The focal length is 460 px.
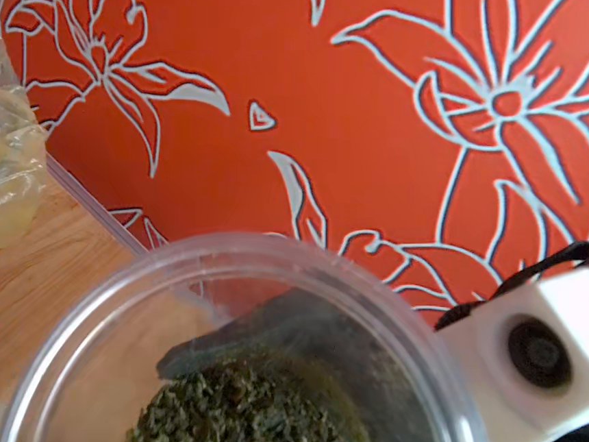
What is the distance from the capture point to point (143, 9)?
24.60 inches

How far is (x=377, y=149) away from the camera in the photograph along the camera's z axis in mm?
619

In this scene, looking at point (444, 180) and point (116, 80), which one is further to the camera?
point (116, 80)

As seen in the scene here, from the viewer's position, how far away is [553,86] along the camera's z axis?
552mm

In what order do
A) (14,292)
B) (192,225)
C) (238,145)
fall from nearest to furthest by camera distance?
1. (14,292)
2. (238,145)
3. (192,225)

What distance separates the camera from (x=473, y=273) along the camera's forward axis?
2.126 ft

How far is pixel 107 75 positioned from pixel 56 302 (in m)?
0.338

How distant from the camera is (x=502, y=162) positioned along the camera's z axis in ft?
1.941

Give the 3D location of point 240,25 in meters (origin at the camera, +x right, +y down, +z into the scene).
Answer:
(-0.074, -0.233, 0.604)

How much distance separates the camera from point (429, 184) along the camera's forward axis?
2.036 ft

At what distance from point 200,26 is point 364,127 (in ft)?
0.819

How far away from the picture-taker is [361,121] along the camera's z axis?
612 mm

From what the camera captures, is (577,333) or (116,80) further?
(116,80)

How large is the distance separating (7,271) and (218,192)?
0.316m

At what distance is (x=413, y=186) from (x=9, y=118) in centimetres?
48.2

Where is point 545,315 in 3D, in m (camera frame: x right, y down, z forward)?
(0.067, 0.025, 0.143)

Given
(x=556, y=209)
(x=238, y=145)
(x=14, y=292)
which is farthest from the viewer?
(x=238, y=145)

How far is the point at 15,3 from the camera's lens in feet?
2.197

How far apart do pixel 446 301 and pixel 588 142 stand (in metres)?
0.232

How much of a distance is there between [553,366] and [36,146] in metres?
0.274

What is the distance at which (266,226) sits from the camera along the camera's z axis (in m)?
0.700

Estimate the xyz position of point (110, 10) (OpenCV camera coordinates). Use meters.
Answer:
(-0.265, -0.281, 0.637)

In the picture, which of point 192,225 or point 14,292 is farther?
point 192,225
